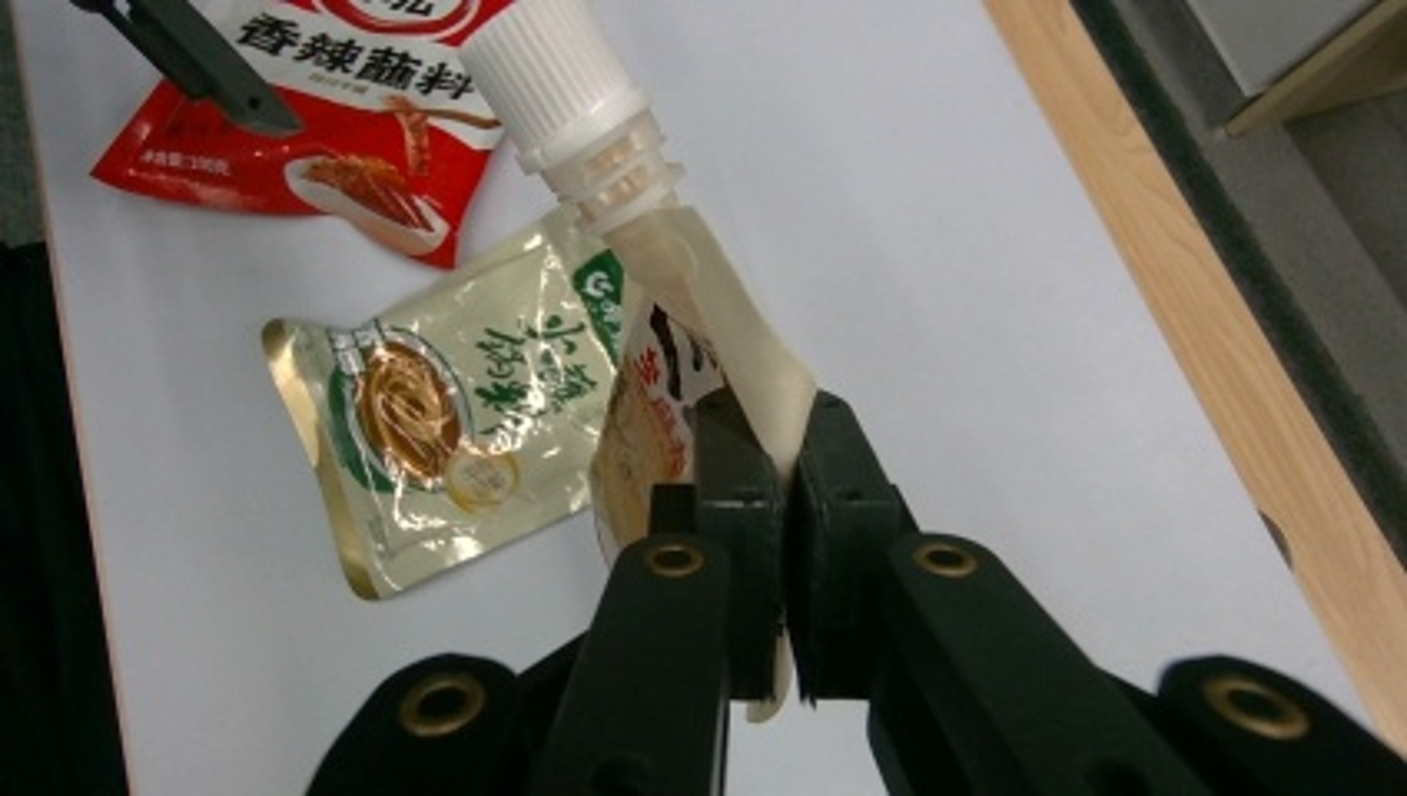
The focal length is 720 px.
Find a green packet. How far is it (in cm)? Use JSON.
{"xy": [446, 399], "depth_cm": 29.5}
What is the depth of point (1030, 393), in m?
0.36
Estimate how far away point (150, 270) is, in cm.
30.6
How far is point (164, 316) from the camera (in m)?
0.30
